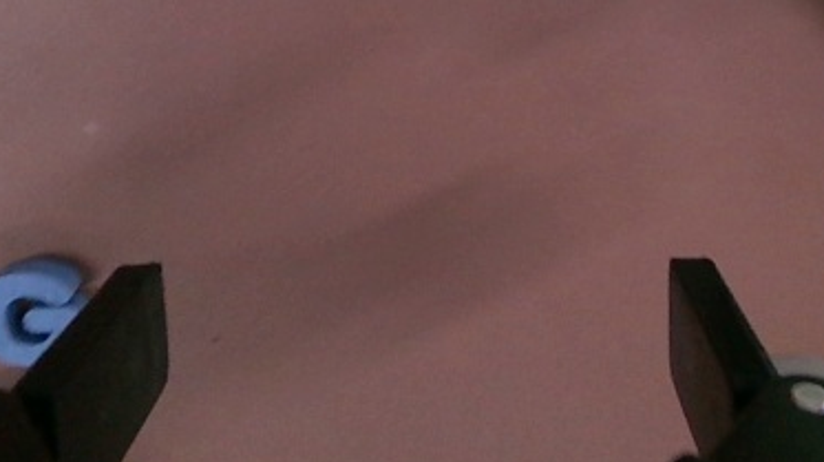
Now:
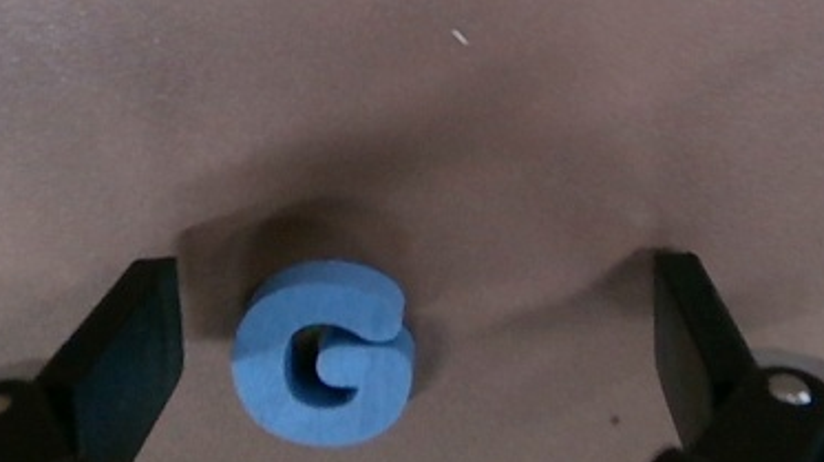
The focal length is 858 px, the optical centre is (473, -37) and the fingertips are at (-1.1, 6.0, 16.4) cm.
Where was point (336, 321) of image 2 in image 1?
[33, 296]
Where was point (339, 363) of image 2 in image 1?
[36, 319]
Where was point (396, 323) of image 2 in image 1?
[69, 294]
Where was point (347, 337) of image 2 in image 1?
[40, 304]
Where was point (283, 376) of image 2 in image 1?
[3, 326]
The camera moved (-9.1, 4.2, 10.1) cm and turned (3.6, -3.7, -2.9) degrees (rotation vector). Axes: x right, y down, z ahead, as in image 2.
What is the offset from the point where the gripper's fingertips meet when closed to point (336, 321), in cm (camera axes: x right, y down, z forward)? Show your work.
In image 1: (33, 296)
Lens distortion: small
With the camera's turn undone = (33, 296) rotated by (-3.6, 3.7, 2.9) degrees = (73, 327)
Shift in x = 73 - 336 = -263 px
Pixels from centre = 73 - 473 = -400 px
Depth = (focal length · move right - pixels from centre · move ahead) / shift = (858 · (-9.1) - (-400) · 10.1) / (-263) = (-7807.8 - (-4040)) / (-263) = -3767.8 / (-263) = 14.3 cm
Right of the camera = (x - centre x) · depth / focal length = (336 - 473) · 14.3 / 858 = -2.3 cm
Down from the camera = (y - centre y) · depth / focal length = (321 - (-37)) · 14.3 / 858 = 6.0 cm
Offset = (right, down, depth) - fingertips = (-2.3, 6.0, 14.3) - (-1.1, 6.0, 16.4) = (-1.2, 0.0, -2.1) cm
Between the fingers? yes
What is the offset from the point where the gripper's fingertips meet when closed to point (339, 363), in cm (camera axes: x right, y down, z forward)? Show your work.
In image 1: (36, 319)
Lens distortion: small
With the camera's turn undone = (36, 319) rotated by (-3.6, 3.7, 2.9) degrees = (74, 350)
Shift in x = 74 - 339 = -265 px
Pixels from centre = 74 - 473 = -399 px
Depth = (focal length · move right - pixels from centre · move ahead) / shift = (858 · (-9.1) - (-399) · 10.1) / (-265) = (-7807.8 - (-4029.9)) / (-265) = -3777.9 / (-265) = 14.3 cm
Right of the camera = (x - centre x) · depth / focal length = (339 - 473) · 14.3 / 858 = -2.2 cm
Down from the camera = (y - centre y) · depth / focal length = (363 - (-37)) · 14.3 / 858 = 6.7 cm
Offset = (right, down, depth) - fingertips = (-2.2, 6.7, 14.3) - (-1.1, 6.0, 16.4) = (-1.1, 0.7, -2.1) cm
Between the fingers? yes
